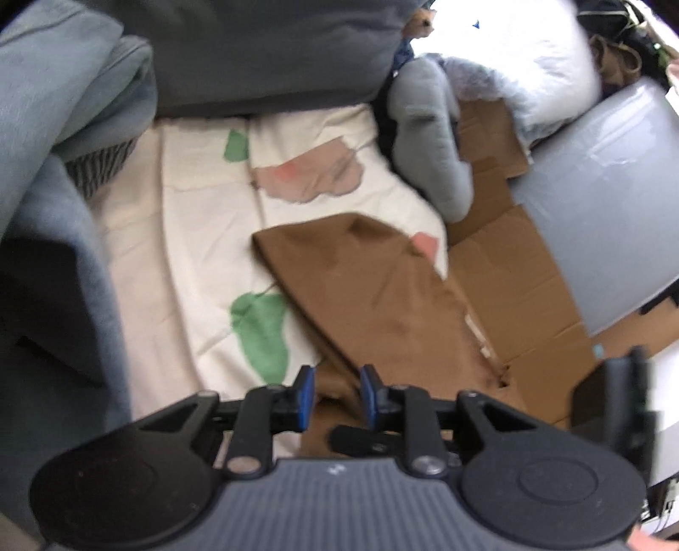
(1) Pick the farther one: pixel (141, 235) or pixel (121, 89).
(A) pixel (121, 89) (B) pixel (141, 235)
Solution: B
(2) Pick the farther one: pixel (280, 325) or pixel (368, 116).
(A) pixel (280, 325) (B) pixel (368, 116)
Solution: B
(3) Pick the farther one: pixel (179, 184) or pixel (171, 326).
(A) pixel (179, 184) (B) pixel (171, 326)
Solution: A
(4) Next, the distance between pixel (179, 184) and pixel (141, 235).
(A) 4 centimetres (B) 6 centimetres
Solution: B
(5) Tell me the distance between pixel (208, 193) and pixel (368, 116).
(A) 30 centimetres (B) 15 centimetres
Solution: A
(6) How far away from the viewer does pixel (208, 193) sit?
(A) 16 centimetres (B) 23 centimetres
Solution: B
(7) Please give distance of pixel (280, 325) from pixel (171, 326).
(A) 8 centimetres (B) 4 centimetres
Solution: A
